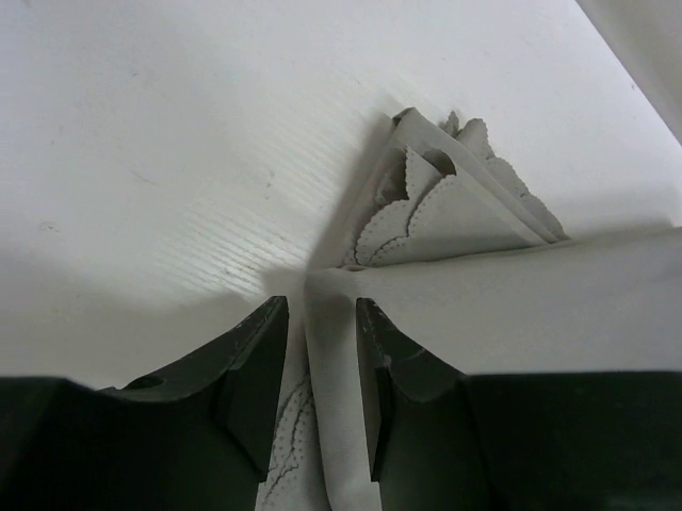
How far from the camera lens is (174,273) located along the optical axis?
0.16m

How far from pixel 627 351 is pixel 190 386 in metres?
0.29

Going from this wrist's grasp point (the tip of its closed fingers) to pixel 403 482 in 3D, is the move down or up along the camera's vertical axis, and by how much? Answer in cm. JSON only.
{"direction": "down", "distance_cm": 2.3}

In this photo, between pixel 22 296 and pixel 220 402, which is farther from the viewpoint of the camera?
pixel 22 296

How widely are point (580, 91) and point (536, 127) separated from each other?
58 millimetres

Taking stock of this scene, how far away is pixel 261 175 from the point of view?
17.4 cm

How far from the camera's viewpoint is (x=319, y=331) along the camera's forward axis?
16.1 centimetres

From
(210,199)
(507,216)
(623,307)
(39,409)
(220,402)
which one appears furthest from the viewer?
(623,307)

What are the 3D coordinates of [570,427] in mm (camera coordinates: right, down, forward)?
(17, 13, 32)

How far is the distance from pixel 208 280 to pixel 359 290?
0.06m

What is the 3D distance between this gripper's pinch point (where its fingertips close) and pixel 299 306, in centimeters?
2.9

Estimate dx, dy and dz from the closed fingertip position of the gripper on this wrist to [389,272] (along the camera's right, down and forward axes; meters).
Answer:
(0.025, -0.012, 0.026)

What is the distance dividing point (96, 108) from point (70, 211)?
38mm

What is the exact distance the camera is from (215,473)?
0.07 meters

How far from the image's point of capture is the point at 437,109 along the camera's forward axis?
0.22 meters

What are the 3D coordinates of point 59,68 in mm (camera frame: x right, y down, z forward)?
(-98, -67, 142)

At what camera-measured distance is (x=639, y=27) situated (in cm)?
29.6

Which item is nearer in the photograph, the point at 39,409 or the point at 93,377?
the point at 39,409

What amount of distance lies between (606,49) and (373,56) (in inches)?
8.15

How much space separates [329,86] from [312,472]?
16.8 cm

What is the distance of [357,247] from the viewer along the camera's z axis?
0.583ft

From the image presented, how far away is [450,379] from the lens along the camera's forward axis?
0.08 m

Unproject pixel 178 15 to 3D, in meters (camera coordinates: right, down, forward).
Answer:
(-0.065, -0.096, 0.161)

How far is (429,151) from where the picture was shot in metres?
0.19

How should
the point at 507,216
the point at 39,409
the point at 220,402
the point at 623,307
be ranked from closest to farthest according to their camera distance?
the point at 39,409 < the point at 220,402 < the point at 507,216 < the point at 623,307

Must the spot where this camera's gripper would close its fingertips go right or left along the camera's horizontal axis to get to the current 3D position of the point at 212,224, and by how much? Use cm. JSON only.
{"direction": "left", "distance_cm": 4.6}

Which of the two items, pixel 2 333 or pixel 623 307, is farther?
pixel 623 307
